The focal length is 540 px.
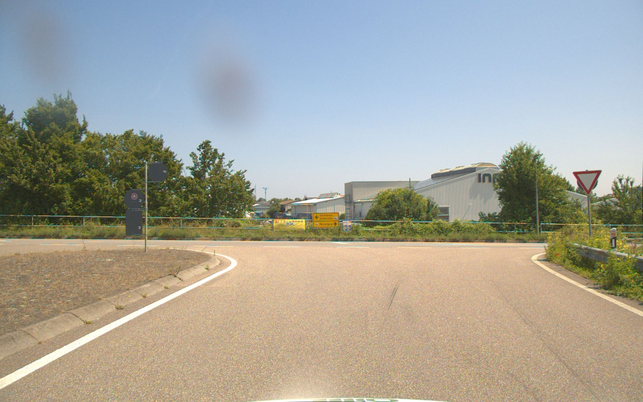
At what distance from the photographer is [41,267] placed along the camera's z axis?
11391mm

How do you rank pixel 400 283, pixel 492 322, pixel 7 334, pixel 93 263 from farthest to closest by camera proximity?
pixel 93 263
pixel 400 283
pixel 492 322
pixel 7 334

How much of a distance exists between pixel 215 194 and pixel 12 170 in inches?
503

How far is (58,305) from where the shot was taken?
7464 mm

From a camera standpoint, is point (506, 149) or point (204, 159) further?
point (506, 149)

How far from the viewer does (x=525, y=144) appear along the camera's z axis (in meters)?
42.0

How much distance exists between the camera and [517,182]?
41.5 metres

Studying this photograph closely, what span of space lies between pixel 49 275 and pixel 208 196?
1083 inches

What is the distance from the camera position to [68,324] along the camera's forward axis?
259 inches

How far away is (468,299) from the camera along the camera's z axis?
8819 millimetres

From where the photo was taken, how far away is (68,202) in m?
35.6

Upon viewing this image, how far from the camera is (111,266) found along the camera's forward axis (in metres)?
12.0

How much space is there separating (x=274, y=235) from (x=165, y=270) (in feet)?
73.7

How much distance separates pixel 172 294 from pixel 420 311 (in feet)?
13.9

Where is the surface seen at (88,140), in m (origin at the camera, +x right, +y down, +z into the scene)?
(-17.49, -4.03, 39.69)

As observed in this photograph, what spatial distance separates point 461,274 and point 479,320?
17.2 feet

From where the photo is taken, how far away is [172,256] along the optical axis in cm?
1478

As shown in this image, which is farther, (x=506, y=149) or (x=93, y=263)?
(x=506, y=149)

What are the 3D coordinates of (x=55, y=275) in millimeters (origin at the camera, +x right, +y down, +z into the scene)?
(-5160, 1403, 10265)

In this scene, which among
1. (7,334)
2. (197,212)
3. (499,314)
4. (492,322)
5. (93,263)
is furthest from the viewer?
(197,212)

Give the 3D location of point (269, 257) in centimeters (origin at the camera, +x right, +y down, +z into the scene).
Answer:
(-182, 180, 1711)

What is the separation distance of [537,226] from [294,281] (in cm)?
3377

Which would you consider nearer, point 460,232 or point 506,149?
point 460,232
